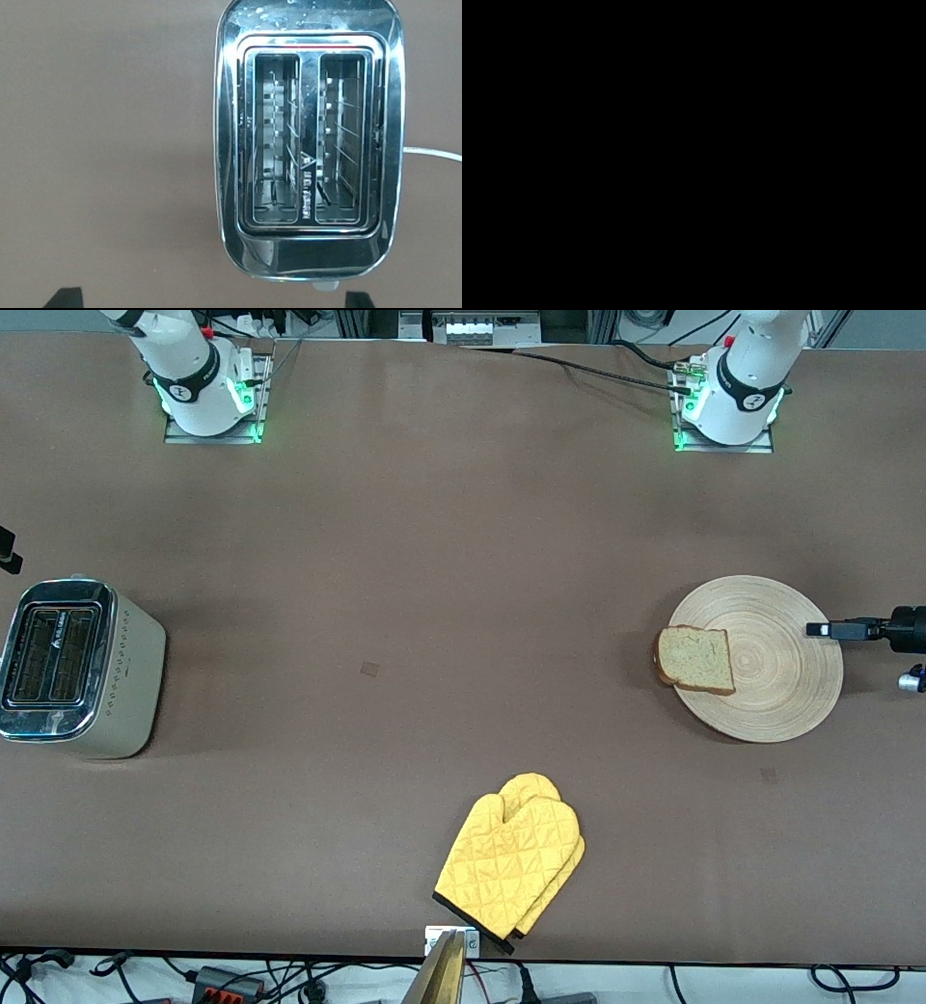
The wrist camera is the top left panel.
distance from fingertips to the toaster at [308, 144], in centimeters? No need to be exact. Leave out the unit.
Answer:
22
